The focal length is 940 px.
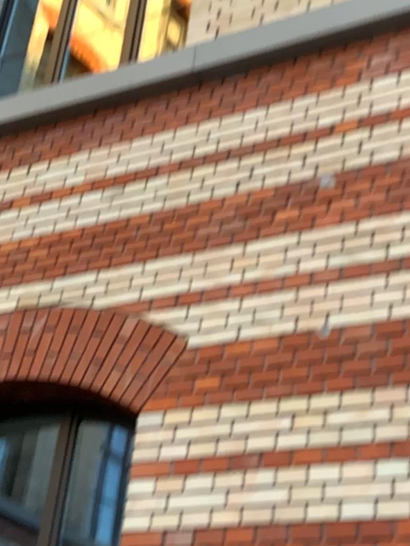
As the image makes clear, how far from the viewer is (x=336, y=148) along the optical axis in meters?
4.20

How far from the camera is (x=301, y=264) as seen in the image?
394 cm

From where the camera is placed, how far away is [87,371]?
4.22 meters

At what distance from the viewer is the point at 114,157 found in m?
4.84

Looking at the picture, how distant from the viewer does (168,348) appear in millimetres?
4040

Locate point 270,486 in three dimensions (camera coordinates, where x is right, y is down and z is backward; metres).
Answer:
(0.24, 0.80, -3.49)

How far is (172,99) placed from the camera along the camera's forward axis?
15.9ft

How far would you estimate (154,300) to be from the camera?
13.8ft

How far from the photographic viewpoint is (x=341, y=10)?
4.50 meters

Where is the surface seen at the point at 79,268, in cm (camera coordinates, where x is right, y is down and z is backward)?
(-61, -2, -453)

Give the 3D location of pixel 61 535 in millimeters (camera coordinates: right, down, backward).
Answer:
(-633, 1159, -4167)

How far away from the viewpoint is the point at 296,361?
3704 millimetres
